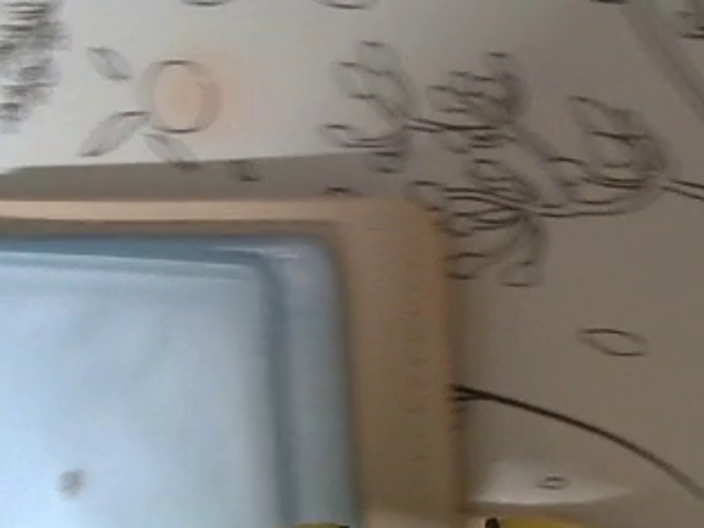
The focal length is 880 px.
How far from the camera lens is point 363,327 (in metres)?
0.106

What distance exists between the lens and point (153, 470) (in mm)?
116

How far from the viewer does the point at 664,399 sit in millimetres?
100

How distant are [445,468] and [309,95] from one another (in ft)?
0.158

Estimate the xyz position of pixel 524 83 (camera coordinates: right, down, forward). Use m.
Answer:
(0.019, -0.020, 0.094)

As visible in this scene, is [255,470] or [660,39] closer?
[660,39]

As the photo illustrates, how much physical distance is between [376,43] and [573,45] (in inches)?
0.86

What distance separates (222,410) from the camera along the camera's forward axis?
11.1cm

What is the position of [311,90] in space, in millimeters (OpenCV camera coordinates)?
(-5, -20, 101)

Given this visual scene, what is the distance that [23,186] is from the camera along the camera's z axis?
114 mm

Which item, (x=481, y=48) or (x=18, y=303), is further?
(x=18, y=303)

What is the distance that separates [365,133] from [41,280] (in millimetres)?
46

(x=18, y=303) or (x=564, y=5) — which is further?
(x=18, y=303)

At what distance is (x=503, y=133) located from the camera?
0.316ft

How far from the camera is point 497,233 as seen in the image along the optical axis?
3.93 inches

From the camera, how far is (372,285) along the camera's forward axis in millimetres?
104

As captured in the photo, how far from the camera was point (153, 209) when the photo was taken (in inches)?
4.35

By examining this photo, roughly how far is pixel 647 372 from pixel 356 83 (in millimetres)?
47

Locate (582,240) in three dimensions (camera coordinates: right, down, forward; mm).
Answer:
(26, -3, 97)

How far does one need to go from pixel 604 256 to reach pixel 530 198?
1.1 cm
